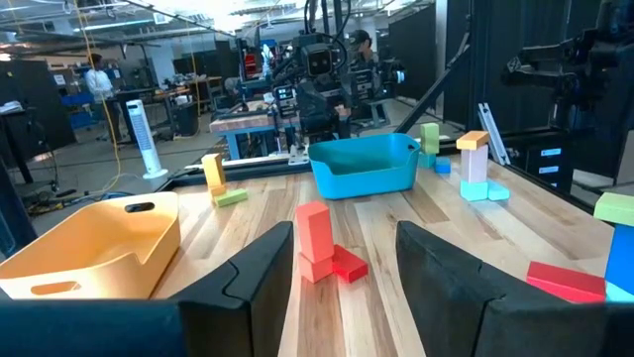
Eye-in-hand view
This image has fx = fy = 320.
Prompt: Would pushing the green block at (615, 204) toward the gripper mean moving it leftward in the camera's view? Format: JSON
Response: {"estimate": "yes"}

Prompt: Supposing the image were spun a quarter turn four times, would the orange block at (313, 212) lie to the right or left of the red block at (578, 287)? Format: JSON
Response: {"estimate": "left"}

Prompt: If this image were projected onto a thin translucent screen, which side of the red block at (578, 287) would the orange block at (313, 212) seem to be on, left or right, to someone standing behind the screen? Format: JSON
Response: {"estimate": "right"}

Prompt: If you counted objects on each side of the photo's vertical midline, which side's count, right or left, would include the green block at (615, 204)? Format: JSON
Response: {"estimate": "right"}

